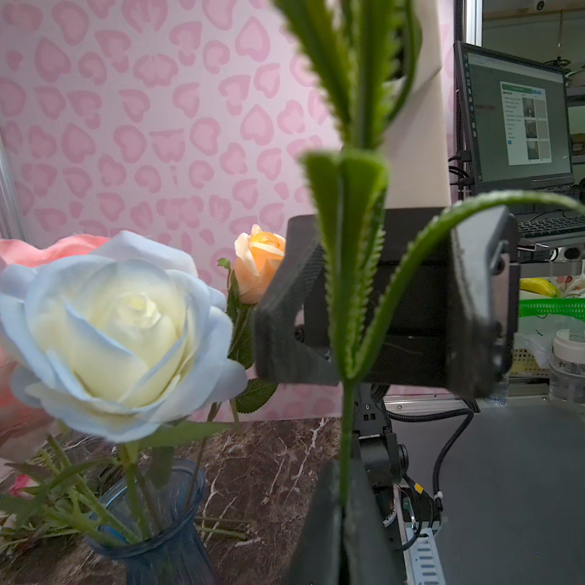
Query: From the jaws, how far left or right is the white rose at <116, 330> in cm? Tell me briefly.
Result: 8.6 centimeters to the left, roughly.
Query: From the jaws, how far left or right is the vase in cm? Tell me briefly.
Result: 16.1 centimeters to the left, roughly.
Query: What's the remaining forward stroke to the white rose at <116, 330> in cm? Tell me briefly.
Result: 4.3 centimeters forward.
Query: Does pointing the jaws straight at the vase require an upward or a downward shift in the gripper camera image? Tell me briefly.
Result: Down, toward the vase.
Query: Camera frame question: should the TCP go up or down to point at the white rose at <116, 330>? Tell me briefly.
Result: Head up to aim at the white rose at <116, 330>.
